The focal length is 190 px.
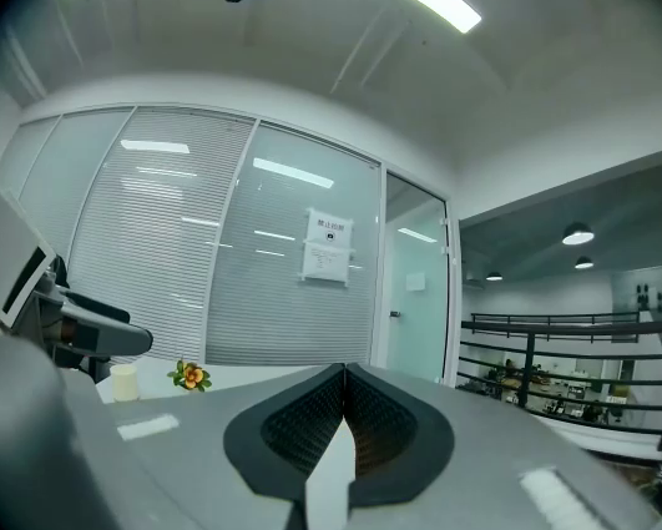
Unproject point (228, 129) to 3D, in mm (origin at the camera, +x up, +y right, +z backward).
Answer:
(959, -737, -1112)

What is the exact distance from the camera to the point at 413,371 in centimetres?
180.4

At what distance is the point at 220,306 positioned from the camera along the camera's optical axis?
972mm

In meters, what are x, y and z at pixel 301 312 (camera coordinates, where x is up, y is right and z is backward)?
(-0.285, -0.184, -1.120)

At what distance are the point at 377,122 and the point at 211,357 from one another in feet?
7.578

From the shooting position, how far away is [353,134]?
1468 millimetres

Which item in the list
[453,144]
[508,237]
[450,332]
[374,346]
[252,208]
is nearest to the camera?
[252,208]

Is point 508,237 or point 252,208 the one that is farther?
point 508,237

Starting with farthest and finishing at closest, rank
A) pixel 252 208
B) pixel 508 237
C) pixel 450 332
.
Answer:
1. pixel 508 237
2. pixel 450 332
3. pixel 252 208

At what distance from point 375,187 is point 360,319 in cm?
104.8

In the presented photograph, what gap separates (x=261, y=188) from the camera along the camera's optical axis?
1144 mm

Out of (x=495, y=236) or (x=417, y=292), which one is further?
(x=495, y=236)

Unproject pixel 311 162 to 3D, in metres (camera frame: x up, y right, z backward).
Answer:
(0.742, -0.154, -1.292)

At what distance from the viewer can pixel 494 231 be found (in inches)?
131.26

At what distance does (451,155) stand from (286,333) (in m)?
2.714

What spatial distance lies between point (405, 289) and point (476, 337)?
371.9cm

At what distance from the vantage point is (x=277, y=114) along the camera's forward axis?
1.249 metres

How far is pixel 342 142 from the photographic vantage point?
4.518ft

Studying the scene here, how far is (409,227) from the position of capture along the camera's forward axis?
1855mm

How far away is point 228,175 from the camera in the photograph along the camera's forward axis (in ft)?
3.536

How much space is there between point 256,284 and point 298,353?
0.479 m

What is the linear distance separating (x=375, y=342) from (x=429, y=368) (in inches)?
37.65

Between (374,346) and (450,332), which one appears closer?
(374,346)
